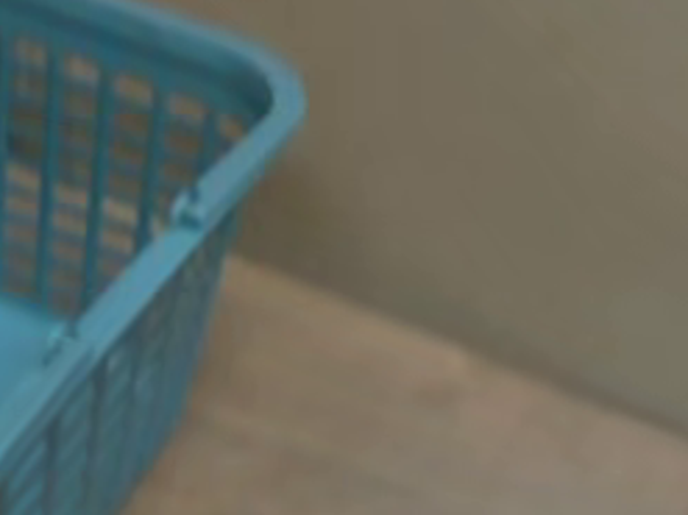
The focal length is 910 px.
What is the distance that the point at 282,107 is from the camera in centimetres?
43.5

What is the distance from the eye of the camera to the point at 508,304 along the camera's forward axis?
77.1cm

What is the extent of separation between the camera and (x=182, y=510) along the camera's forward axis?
61.5cm

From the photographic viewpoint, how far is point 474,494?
671 millimetres

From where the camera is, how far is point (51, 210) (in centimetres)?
61.5

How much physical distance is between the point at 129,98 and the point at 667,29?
1.163 ft

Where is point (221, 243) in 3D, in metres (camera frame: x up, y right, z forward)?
(0.008, -0.068, 0.531)

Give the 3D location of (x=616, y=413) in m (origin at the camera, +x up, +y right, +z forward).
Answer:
(-0.136, 0.239, 0.769)

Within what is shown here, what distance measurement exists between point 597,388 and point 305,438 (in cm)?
26.7

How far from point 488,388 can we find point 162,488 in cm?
28.2

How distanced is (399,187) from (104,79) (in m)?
0.302

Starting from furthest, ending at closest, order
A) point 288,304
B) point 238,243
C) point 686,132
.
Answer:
point 238,243, point 288,304, point 686,132

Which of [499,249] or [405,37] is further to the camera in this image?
[499,249]

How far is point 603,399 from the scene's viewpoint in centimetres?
77.4

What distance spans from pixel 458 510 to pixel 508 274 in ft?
0.675

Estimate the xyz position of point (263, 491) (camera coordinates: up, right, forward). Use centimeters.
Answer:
(-16.3, -5.4, 63.8)

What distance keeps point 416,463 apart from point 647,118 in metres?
0.309

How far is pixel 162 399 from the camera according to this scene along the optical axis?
54.6cm

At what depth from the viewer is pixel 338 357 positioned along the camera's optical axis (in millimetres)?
759

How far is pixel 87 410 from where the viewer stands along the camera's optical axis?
0.405 meters

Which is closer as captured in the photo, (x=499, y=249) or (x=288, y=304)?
(x=499, y=249)

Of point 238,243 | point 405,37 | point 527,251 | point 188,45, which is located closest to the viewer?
point 188,45
